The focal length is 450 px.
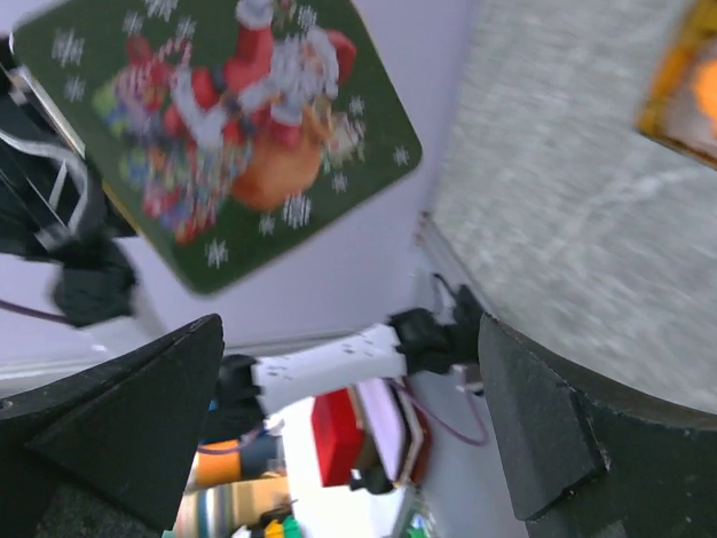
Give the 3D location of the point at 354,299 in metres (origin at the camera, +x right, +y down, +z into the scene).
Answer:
(-0.008, 0.064, 0.957)

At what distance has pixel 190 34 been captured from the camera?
24.5 cm

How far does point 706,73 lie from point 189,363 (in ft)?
1.304

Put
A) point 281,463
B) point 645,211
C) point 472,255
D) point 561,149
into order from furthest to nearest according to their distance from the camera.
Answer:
point 281,463 > point 472,255 > point 561,149 > point 645,211

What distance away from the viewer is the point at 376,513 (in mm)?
1348

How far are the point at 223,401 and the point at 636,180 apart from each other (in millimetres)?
511

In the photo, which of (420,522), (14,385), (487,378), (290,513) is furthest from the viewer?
(290,513)

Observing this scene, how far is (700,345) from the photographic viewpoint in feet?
1.180

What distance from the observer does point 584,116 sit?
0.464m

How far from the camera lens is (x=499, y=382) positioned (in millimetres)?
122

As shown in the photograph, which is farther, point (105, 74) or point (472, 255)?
point (472, 255)

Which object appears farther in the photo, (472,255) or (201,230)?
(472,255)

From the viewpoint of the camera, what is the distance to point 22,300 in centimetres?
75.3

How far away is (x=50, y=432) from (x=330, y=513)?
7.262 ft

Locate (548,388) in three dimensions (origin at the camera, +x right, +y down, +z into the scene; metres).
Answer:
(0.038, 0.024, 0.089)

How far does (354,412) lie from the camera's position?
1165mm

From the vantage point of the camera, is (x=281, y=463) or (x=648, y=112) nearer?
(x=648, y=112)

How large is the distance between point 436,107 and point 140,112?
58.5 cm

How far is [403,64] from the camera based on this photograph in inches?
27.01

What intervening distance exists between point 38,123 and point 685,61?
457 mm

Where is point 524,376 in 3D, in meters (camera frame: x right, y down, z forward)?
(0.038, 0.025, 0.103)

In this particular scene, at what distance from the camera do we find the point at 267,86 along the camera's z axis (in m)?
0.264

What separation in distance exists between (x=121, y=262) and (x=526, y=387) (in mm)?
427
